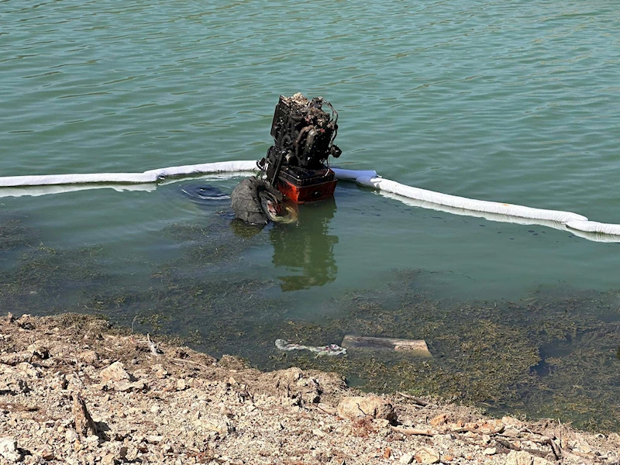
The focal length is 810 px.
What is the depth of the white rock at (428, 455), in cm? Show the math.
Edge pixels: (413, 456), (440, 456)
Physical span ≈ 19.8 cm
Span in the image = 440 − 413 = 27 px
Distance from the camera = focal length × physical span ÷ span in the image = 810 × 19.8 ÷ 27 = 594.0 cm
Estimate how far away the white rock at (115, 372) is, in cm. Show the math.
Edge pixels: (99, 376), (131, 376)
Physical span ≈ 28.3 cm
Span in the image = 131 − 99 = 32 px
Distance from the camera = focal length × physical span ÷ span in the image = 810 × 28.3 ÷ 32 = 716.3 cm
